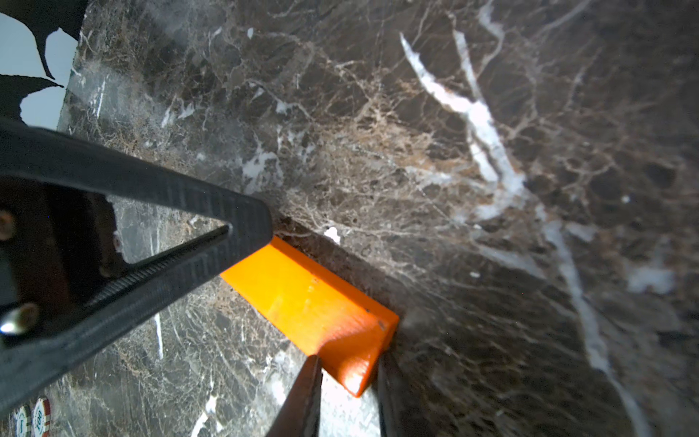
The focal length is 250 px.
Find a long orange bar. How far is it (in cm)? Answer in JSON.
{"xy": [338, 325], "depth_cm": 9.4}
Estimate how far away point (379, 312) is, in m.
0.091
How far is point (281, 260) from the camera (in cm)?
11.0
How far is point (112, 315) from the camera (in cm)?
6.6
